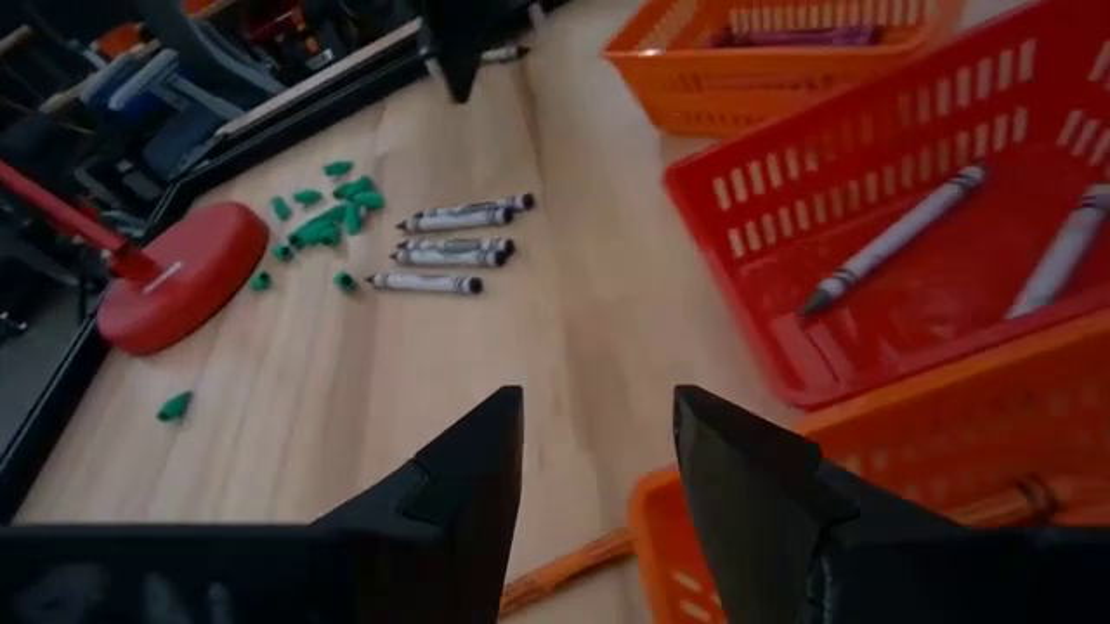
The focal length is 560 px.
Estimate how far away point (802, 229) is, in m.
0.230
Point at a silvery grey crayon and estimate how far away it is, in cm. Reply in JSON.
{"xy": [968, 179], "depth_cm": 21.0}
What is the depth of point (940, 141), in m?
0.210
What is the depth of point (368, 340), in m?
0.322
